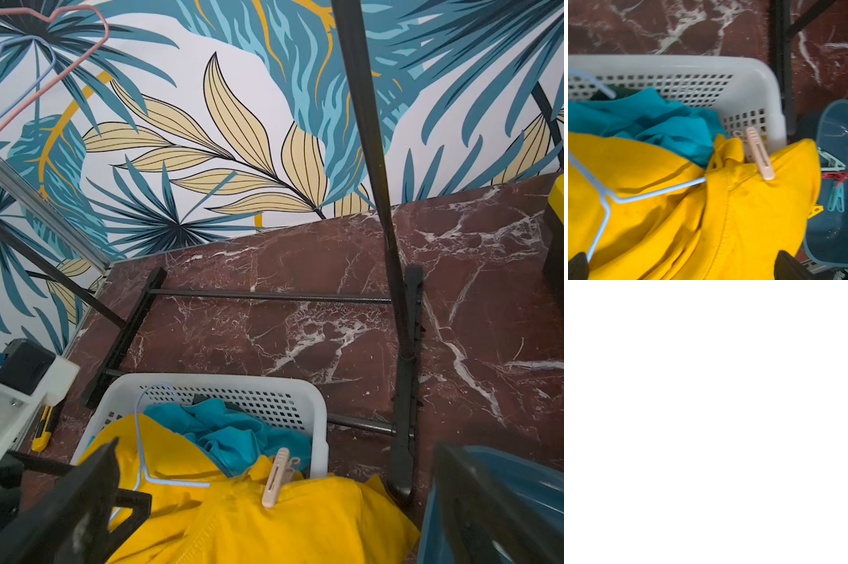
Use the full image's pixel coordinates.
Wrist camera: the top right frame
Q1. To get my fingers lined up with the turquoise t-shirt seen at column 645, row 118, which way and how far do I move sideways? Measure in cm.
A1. 4.0 cm left

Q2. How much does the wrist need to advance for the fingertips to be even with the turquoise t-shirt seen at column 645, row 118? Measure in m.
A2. 0.147 m

